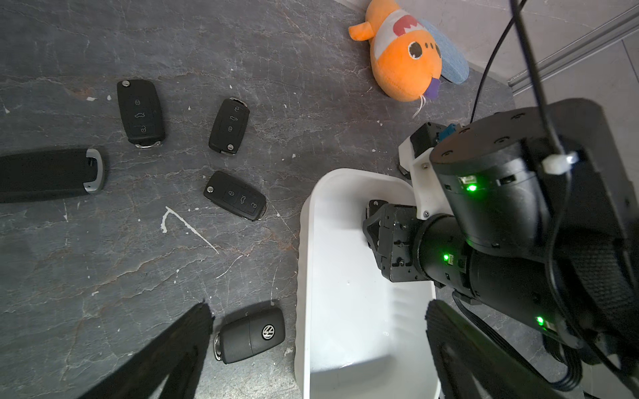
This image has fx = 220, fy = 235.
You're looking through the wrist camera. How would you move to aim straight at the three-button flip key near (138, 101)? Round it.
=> 18 centimeters left, 6 centimeters up
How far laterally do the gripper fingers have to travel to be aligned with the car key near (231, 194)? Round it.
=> 10 centimeters left
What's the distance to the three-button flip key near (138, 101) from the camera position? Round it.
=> 23 centimeters
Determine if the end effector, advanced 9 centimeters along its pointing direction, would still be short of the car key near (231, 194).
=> Yes
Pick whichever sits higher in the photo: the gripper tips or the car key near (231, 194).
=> The car key near (231, 194)
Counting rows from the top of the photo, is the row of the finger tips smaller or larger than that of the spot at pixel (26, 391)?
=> Smaller
